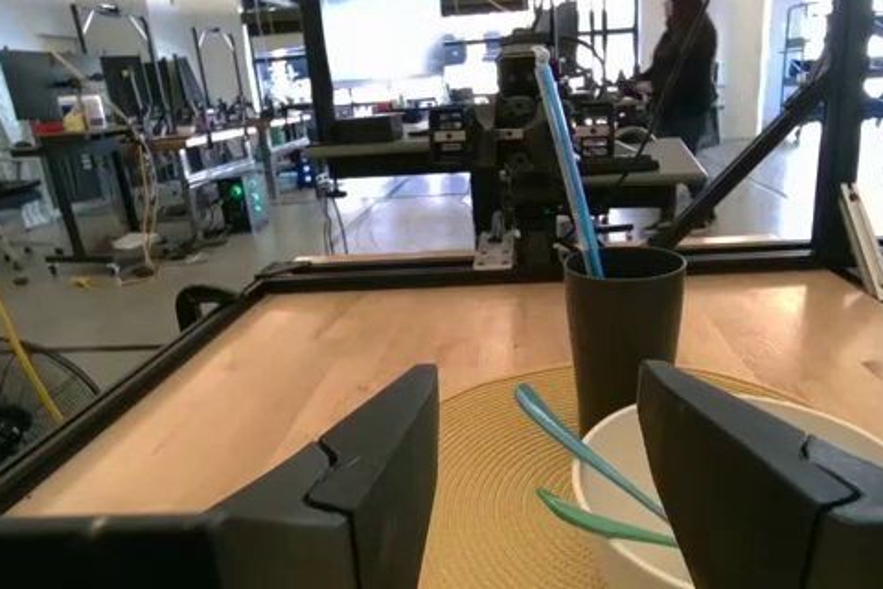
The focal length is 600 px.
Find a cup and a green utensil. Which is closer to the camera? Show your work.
Cup: pixel (624, 308), depth ≈ 35.4 cm
Green utensil: pixel (604, 527), depth ≈ 23.1 cm
Depths: 23.1 < 35.4
Answer: green utensil
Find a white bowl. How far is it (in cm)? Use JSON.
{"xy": [644, 567], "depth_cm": 21.6}
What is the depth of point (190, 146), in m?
4.42
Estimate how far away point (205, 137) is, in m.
4.54
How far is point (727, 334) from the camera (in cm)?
57.5
